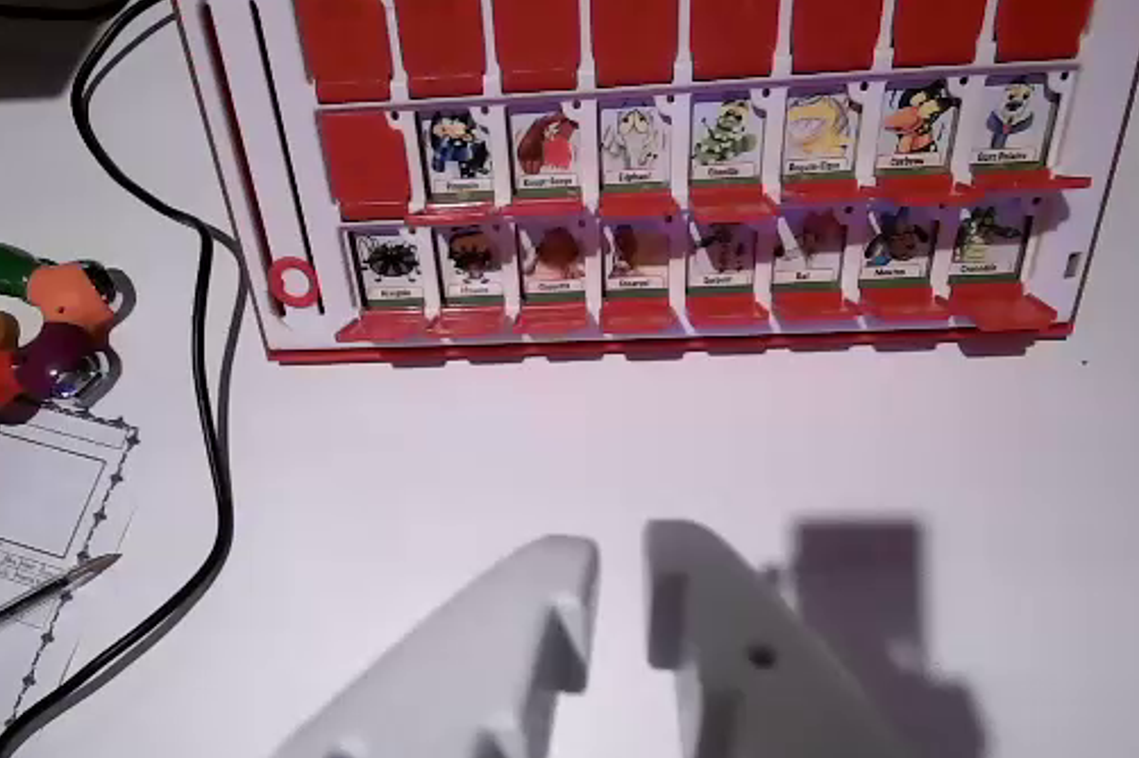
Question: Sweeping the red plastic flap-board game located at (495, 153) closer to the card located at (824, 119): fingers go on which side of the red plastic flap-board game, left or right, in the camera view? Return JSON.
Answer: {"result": "left"}

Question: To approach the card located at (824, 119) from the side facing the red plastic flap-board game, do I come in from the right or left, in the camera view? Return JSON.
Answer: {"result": "left"}

